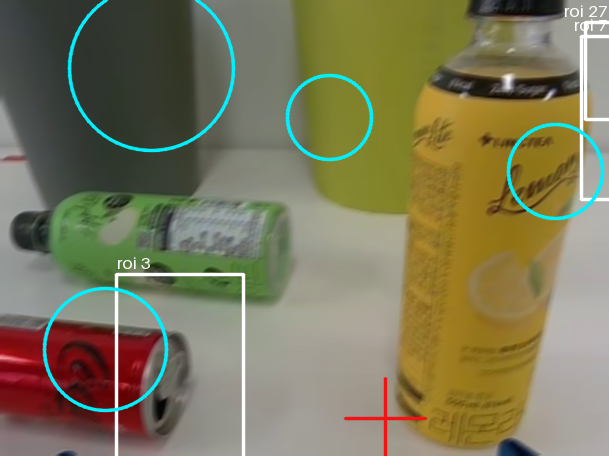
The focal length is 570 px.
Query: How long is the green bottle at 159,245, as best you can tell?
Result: Around 21.0 centimeters.
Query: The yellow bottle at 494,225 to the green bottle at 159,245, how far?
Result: Around 23.1 centimeters.
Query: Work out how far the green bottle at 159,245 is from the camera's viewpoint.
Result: Around 37.4 centimeters.
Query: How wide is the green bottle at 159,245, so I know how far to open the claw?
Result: Around 6.3 centimeters.
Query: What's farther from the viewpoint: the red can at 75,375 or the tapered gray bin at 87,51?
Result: The tapered gray bin.
